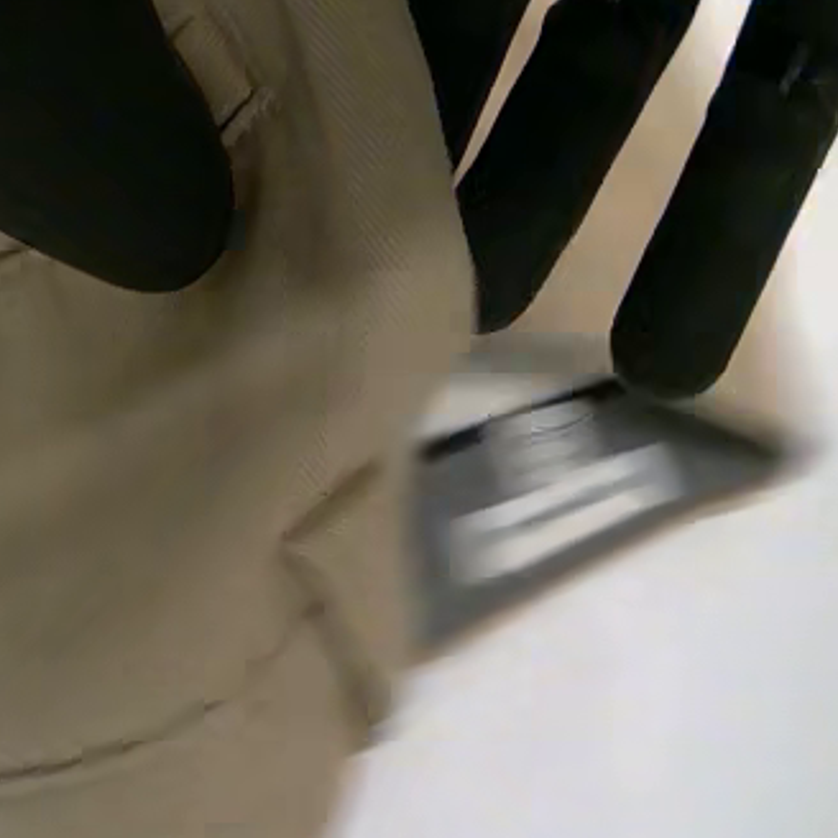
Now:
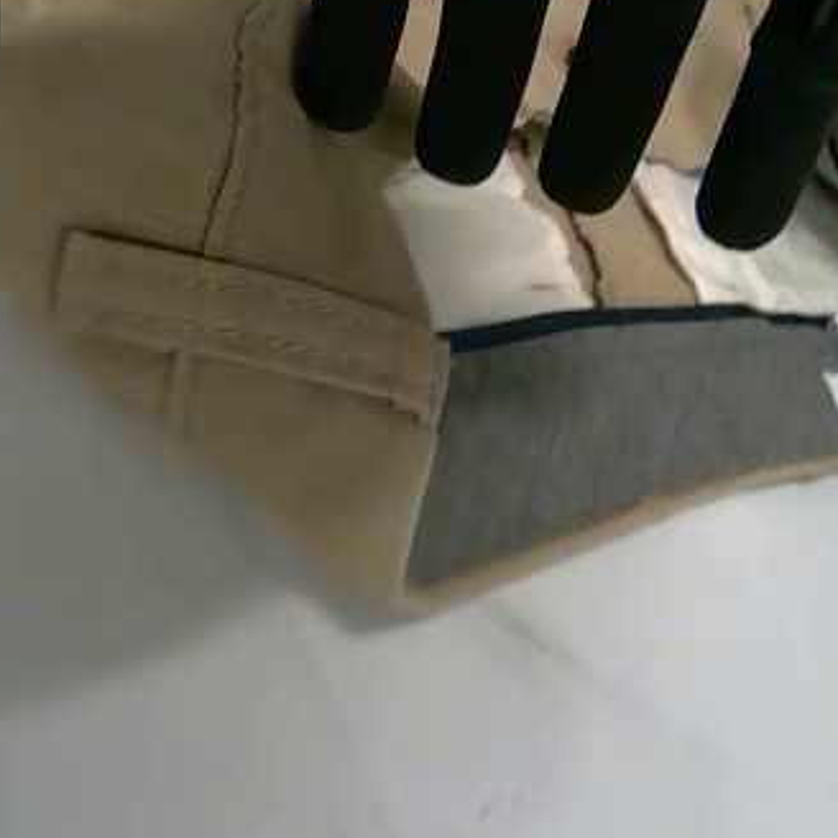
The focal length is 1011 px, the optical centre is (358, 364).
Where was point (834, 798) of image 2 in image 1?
[687, 708]
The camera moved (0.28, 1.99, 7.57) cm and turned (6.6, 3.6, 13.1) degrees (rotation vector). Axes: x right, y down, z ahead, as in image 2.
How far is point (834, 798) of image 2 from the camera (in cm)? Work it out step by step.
In image 1: (687, 708)
Lens distortion: small
Corrected for the turn = (687, 708) rotated by (-6.6, -3.6, -13.1) degrees = (715, 754)
Shift in x = 715 - 834 = -119 px
Pixels from centre = 715 - 358 = 357 px
Depth = (focal length * move right - pixels from centre * move ahead) / shift = (1011 * 0.28 - 357 * 7.57) / (-119) = (283.08 - 2702.49) / (-119) = -2419.41 / (-119) = 20.3 cm
